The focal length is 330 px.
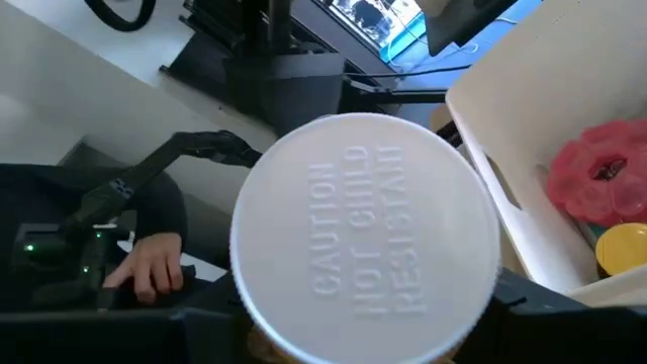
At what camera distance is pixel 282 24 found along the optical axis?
171mm

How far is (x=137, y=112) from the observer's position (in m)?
3.070

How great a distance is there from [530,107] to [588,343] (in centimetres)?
45.0

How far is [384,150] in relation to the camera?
0.064 metres

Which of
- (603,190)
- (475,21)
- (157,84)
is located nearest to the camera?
(603,190)

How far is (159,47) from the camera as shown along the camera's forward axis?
3.085 m

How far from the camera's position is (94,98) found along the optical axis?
9.946 ft

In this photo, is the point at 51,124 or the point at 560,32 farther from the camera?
the point at 51,124

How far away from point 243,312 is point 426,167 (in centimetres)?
4.3

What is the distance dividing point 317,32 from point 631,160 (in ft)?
9.247

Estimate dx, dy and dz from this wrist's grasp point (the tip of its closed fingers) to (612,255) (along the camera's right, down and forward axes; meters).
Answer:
(0.214, 0.039, 0.149)

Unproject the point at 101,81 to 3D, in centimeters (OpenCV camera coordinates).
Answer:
(-204.1, -90.4, 289.4)

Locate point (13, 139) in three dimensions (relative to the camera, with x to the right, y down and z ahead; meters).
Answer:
(-2.833, -0.391, 2.902)

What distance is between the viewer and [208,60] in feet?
10.266

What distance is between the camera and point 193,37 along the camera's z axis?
3.090m

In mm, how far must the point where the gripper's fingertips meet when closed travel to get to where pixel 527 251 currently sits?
192

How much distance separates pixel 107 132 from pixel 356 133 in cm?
398.5

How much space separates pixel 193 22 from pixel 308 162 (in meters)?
3.320

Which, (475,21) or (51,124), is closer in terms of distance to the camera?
(475,21)

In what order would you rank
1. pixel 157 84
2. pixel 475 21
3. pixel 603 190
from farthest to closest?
pixel 157 84 > pixel 475 21 > pixel 603 190

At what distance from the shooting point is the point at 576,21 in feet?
1.199

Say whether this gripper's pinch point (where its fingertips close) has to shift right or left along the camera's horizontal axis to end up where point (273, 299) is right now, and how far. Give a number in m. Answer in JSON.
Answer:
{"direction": "left", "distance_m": 0.020}

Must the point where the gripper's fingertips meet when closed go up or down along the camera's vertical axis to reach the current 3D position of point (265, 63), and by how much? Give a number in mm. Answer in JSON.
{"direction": "up", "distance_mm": 82}

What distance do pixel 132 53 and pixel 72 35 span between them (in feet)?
1.412

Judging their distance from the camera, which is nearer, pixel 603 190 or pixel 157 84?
pixel 603 190

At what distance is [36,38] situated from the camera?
2665mm

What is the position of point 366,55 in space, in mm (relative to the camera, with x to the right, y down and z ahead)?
(350, -1236, 3166)
